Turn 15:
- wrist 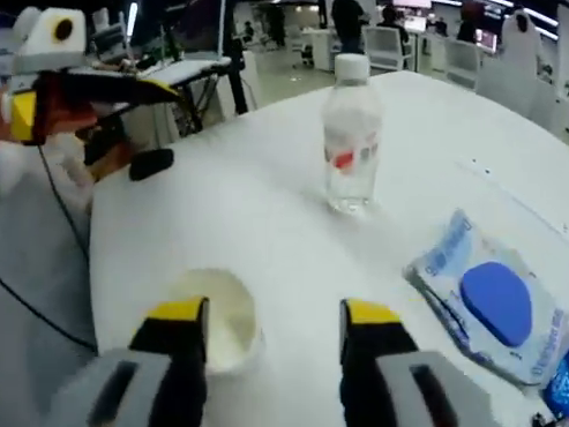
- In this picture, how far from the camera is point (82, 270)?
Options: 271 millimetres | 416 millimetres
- 271 millimetres
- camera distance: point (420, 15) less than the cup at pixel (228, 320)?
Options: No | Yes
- No
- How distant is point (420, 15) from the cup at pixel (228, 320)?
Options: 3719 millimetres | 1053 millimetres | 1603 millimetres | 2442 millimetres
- 3719 millimetres
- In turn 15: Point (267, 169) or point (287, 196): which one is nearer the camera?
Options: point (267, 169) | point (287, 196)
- point (287, 196)
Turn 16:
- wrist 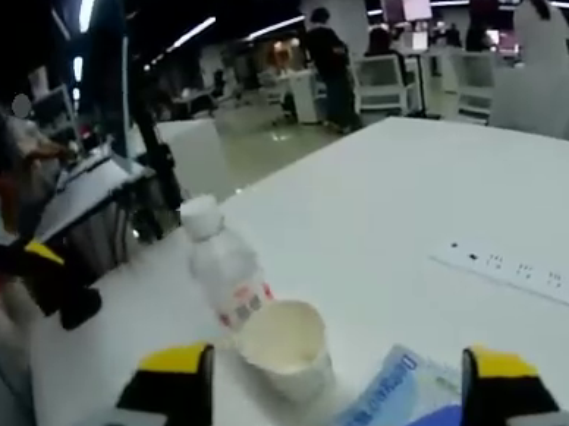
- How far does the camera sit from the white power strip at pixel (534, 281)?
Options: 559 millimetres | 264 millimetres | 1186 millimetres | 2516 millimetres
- 264 millimetres
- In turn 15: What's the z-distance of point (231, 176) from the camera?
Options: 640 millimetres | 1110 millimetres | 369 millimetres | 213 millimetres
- 369 millimetres
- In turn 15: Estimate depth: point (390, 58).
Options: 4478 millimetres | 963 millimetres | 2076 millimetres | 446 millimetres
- 2076 millimetres
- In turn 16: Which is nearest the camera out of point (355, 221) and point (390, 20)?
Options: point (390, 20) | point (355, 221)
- point (355, 221)
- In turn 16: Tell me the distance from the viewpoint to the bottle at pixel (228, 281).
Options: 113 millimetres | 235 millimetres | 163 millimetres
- 235 millimetres
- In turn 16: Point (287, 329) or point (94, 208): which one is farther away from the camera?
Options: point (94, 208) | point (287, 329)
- point (94, 208)
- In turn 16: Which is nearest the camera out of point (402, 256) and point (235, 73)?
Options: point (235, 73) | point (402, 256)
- point (402, 256)
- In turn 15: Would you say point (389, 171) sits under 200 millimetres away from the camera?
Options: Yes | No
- No
